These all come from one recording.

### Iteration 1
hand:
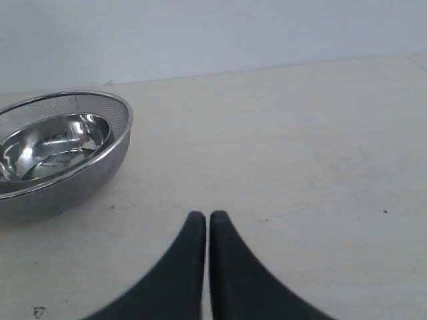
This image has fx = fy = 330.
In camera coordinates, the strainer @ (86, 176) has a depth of 34.8 centimetres.

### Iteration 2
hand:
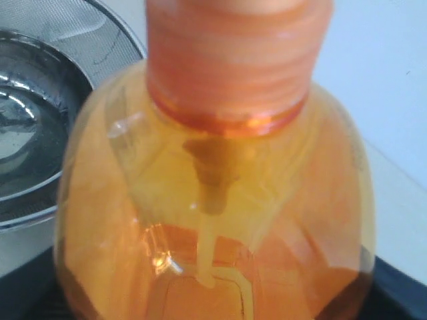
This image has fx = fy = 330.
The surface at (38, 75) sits 26.8 centimetres from the camera.
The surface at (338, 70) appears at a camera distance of 41.0 centimetres.

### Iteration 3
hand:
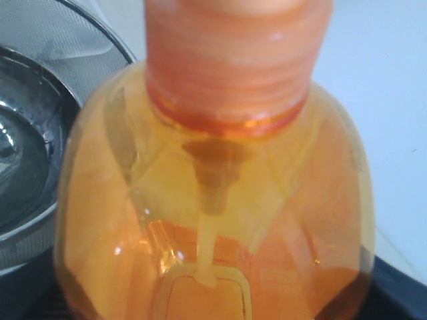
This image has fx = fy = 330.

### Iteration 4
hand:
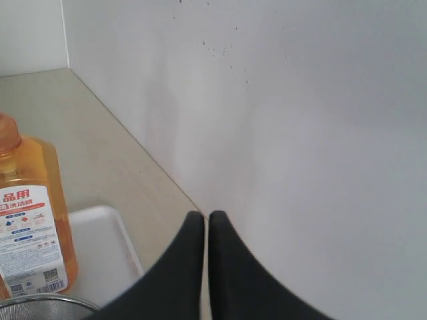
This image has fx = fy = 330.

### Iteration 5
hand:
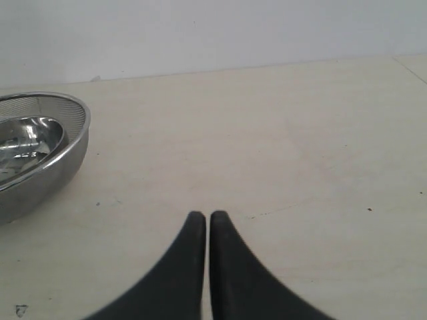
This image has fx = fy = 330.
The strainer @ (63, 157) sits 33.6 centimetres from the camera.
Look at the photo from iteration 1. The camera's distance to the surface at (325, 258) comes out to 30.4 centimetres.
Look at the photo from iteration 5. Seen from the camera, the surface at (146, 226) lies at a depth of 35.4 centimetres.
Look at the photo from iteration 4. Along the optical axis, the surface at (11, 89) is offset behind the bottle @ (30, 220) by 50.8 centimetres.
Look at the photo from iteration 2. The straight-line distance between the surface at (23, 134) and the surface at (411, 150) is 42.6 centimetres.
